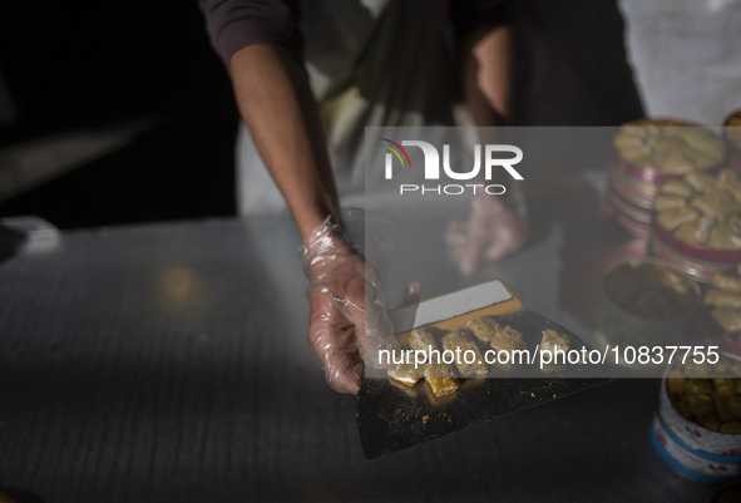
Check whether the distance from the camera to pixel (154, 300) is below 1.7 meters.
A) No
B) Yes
B)
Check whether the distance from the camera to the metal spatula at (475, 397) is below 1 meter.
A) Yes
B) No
A)
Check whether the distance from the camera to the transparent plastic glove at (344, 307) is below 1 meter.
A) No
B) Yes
B)
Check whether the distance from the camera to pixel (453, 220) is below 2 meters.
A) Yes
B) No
A)
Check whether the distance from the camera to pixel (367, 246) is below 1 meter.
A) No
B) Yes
B)
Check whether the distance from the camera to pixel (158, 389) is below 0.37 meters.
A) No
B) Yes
A)
